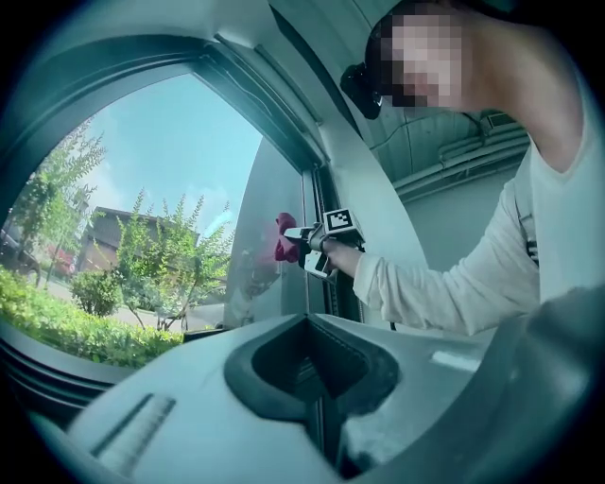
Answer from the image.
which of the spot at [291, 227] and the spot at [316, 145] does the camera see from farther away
The spot at [316, 145]

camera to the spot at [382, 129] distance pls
50.1 inches

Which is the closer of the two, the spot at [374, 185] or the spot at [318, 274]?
The spot at [318, 274]

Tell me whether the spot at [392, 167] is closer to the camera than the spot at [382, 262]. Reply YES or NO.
NO

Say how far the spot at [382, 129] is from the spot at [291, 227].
70.4 inches

